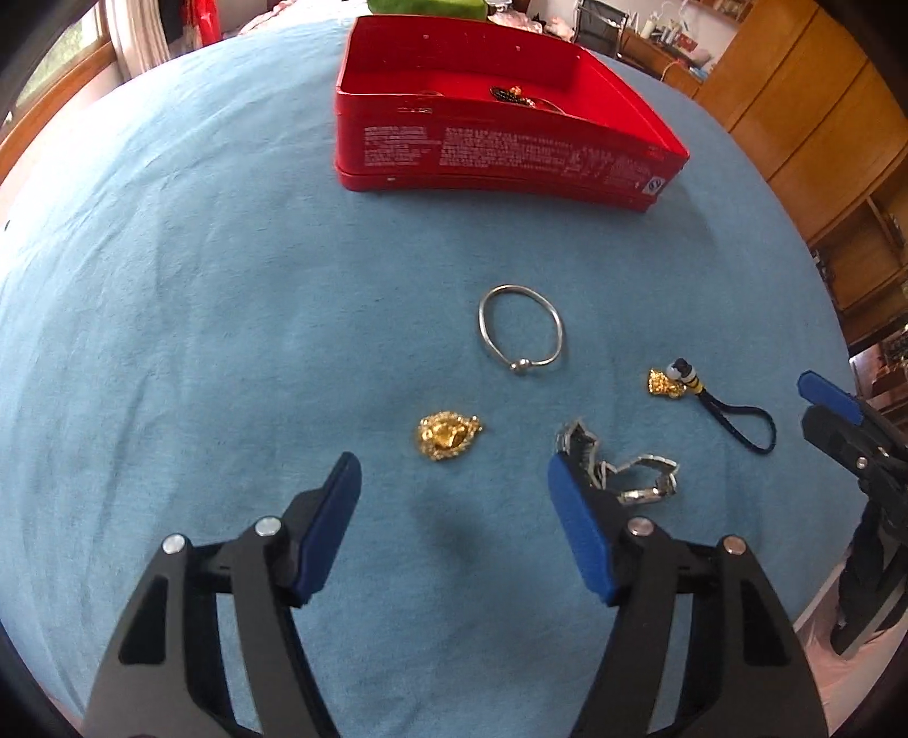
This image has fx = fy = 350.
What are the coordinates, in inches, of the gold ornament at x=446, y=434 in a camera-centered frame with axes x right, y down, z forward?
(-0.2, 1.0, 6.0)
